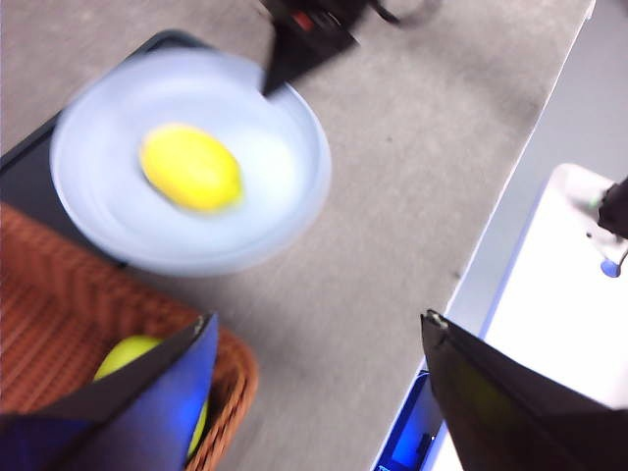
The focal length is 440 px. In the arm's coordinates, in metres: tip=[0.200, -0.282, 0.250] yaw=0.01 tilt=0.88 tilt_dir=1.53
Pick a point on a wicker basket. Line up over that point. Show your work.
Wicker basket: at (58, 314)
Where the gripper would land: (303, 427)
Gap right in the image ≈ -0.194 m
Gap up in the image ≈ 0.079 m
Image right, in the arm's axes = (cos(yaw), sin(yaw)) = (cos(0.01), sin(0.01)) = (1.000, 0.010)
Image up, in the arm's axes = (-sin(yaw), cos(yaw)) = (-0.010, 1.000)
Move = gap right * image right + gap up * image up = -0.194 * (1.000, 0.010) + 0.079 * (-0.010, 1.000) = (-0.195, 0.077) m
Goal = tip + move = (0.200, -0.282) + (-0.195, 0.077) = (0.005, -0.205) m
Distance to move = sqrt((-0.195)^2 + 0.077^2) = 0.210 m
Lined up before the move (within 0.02 m)? 0.210 >= 0.02, so no
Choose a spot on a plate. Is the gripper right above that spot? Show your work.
Plate: at (265, 162)
Where the gripper would land: (303, 427)
Gap right in the image ≈ -0.040 m
Gap up in the image ≈ 0.215 m
Image right, in the arm's axes = (cos(yaw), sin(yaw)) = (cos(0.01), sin(0.01)) = (1.000, 0.010)
Image up, in the arm's axes = (-sin(yaw), cos(yaw)) = (-0.010, 1.000)
Move = gap right * image right + gap up * image up = -0.040 * (1.000, 0.010) + 0.215 * (-0.010, 1.000) = (-0.042, 0.215) m
Goal = tip + move = (0.200, -0.282) + (-0.042, 0.215) = (0.158, -0.067) m
Distance to move = sqrt((-0.042)^2 + 0.215^2) = 0.219 m
Lined up (within 0.02 m)? 0.219 >= 0.02, so no
